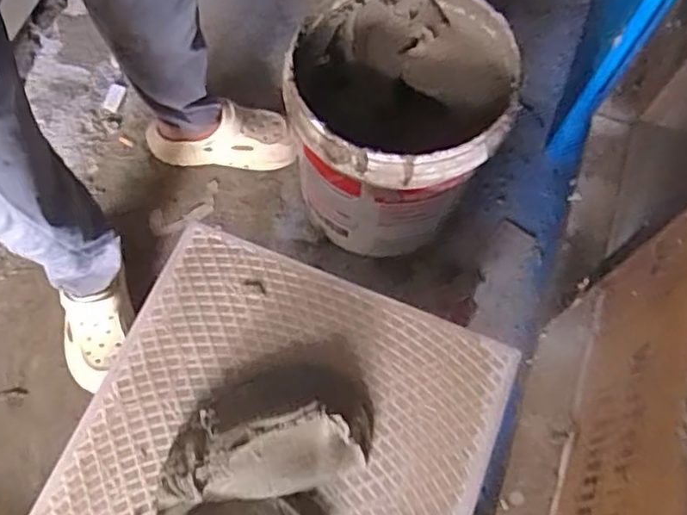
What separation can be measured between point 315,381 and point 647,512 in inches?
13.13

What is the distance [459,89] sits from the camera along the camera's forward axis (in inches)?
40.91

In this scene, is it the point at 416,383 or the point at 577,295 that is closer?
the point at 416,383

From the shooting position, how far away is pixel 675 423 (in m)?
0.619

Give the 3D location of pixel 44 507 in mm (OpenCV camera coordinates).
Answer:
(-300, 250, 618)

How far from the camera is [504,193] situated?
1292 mm

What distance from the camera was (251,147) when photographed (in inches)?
47.95

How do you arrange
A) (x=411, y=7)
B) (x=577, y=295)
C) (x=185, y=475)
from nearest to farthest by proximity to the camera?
(x=185, y=475) → (x=577, y=295) → (x=411, y=7)

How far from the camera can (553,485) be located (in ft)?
2.785

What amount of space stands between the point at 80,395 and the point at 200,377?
464 mm

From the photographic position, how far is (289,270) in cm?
74.4

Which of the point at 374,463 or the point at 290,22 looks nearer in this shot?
the point at 374,463

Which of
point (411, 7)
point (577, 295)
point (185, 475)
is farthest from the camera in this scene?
point (411, 7)

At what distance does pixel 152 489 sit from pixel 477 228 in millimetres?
817

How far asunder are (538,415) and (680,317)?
0.281 meters

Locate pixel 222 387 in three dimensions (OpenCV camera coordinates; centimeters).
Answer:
(-12.9, 13.9, 67.5)

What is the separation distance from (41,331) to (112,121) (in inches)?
17.81

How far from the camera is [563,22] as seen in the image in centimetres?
148.5

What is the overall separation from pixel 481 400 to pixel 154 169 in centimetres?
82.2

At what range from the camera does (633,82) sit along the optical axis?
1.017 meters

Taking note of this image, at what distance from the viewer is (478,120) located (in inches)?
40.42

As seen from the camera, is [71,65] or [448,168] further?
[71,65]

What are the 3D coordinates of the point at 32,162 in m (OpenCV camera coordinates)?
(-0.316, -0.096, 0.635)
